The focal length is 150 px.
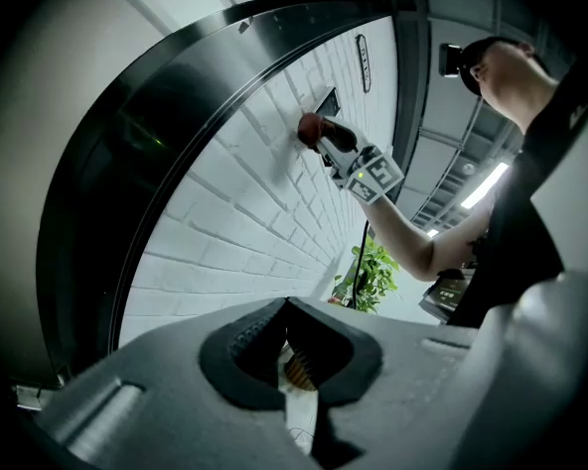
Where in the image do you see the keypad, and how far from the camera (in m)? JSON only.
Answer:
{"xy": [327, 102], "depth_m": 0.287}

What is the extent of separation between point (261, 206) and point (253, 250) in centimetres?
11.1

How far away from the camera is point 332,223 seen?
79.2 centimetres

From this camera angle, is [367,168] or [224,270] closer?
[367,168]

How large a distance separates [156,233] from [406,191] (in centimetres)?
354.2

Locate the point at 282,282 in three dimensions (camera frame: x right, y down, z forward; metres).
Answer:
(-0.045, 0.189, 0.584)

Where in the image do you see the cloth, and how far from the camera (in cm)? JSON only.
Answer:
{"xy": [312, 128], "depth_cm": 23.4}

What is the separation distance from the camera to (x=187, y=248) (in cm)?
21.1

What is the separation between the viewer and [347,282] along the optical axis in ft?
3.981

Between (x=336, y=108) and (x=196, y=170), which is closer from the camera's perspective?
(x=196, y=170)

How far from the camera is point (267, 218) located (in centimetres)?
34.6

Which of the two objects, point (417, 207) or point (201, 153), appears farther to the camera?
point (417, 207)

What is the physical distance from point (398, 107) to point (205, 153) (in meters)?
2.720

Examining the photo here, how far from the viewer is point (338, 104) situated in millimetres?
325

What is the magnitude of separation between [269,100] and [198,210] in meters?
0.226

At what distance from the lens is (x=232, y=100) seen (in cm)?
14.0

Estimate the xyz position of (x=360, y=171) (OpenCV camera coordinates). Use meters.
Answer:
(0.117, -0.112, 0.241)

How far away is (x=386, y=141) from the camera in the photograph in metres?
1.417

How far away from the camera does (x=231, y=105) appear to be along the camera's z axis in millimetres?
148
